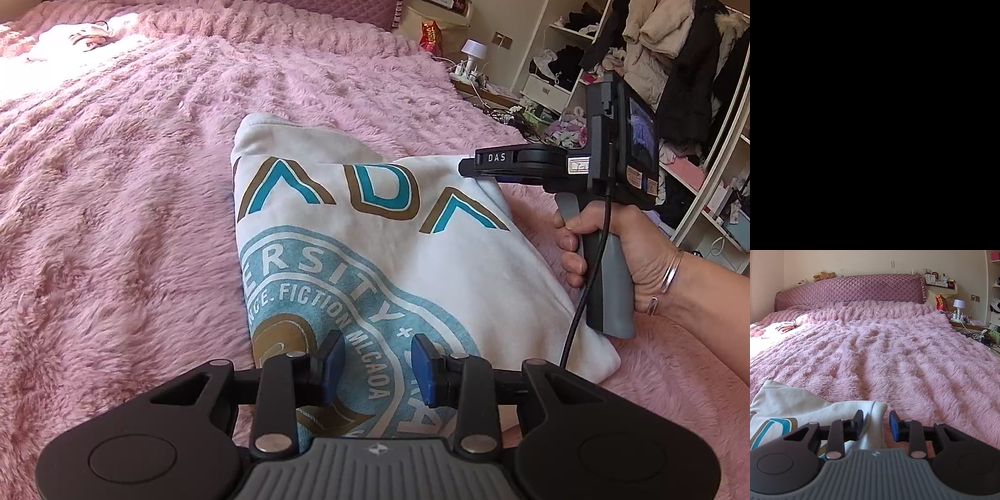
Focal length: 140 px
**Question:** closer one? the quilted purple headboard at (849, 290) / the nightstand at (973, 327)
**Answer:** The nightstand.

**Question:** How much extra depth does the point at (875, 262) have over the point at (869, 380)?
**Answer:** Approx. 1170 millimetres.

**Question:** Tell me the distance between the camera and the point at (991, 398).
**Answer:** Approx. 199 millimetres.

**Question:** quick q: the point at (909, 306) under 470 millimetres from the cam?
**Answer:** No.

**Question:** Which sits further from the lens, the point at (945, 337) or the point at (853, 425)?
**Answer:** The point at (945, 337).

